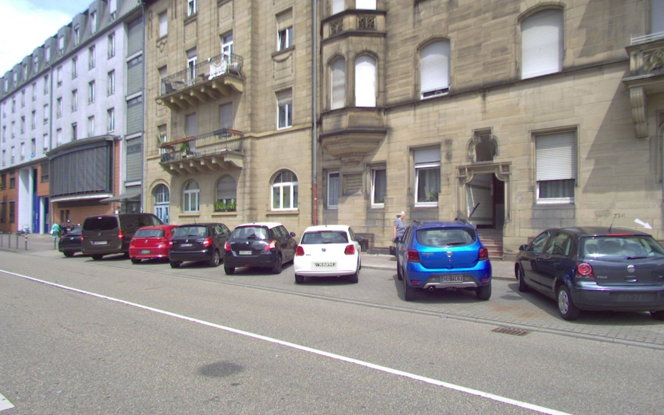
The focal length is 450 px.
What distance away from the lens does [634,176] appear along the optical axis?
11732 millimetres

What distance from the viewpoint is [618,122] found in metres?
12.0

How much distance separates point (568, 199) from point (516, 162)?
1.77 metres

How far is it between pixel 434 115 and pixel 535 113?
3351mm

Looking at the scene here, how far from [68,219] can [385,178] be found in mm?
32840

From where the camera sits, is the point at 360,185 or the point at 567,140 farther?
the point at 360,185

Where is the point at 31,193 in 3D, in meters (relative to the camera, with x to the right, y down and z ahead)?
(-31.20, -1.44, 46.03)

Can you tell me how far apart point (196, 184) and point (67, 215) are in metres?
18.1

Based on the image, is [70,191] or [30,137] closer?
[70,191]

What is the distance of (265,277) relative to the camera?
1291 centimetres

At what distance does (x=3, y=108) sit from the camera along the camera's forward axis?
52.7 meters

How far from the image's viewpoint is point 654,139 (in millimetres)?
11469

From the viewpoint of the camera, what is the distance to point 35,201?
154 ft

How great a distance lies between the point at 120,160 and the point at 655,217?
31.1 m

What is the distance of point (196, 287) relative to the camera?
11.2 meters

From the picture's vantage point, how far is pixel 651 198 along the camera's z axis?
11489 millimetres

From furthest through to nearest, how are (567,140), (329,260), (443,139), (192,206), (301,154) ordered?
(192,206), (301,154), (443,139), (567,140), (329,260)

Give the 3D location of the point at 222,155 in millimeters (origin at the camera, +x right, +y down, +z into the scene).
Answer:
(-5240, -2408, 21322)

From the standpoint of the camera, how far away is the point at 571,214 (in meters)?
12.7

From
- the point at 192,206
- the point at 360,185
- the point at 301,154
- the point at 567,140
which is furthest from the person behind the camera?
the point at 192,206

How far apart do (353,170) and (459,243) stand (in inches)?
379

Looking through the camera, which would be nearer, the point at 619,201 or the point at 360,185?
the point at 619,201

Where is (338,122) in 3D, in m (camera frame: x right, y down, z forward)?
(0.22, -3.16, 17.08)
